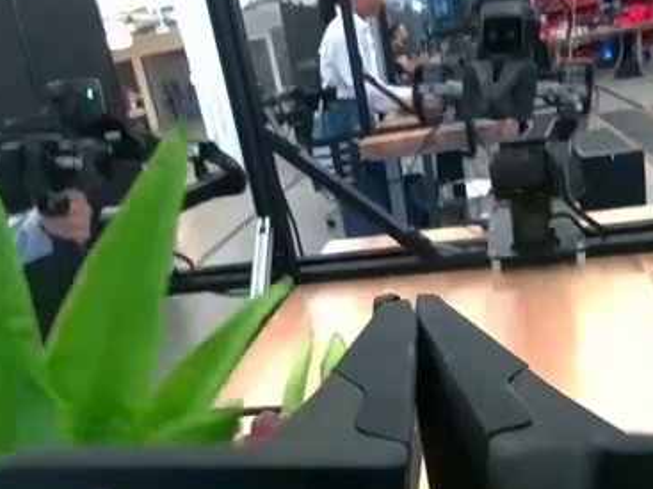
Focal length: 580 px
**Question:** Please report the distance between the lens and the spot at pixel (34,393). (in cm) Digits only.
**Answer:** 15.9

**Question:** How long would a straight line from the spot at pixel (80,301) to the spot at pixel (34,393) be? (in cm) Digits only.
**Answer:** 2.7

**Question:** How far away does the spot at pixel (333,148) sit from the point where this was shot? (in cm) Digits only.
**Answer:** 231.2

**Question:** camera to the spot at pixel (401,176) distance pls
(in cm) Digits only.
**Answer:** 232.0

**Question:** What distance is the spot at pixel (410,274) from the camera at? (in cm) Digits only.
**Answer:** 83.4

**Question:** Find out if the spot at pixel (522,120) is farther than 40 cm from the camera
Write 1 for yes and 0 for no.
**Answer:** 1

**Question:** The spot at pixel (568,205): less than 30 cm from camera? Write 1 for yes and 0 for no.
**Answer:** 0

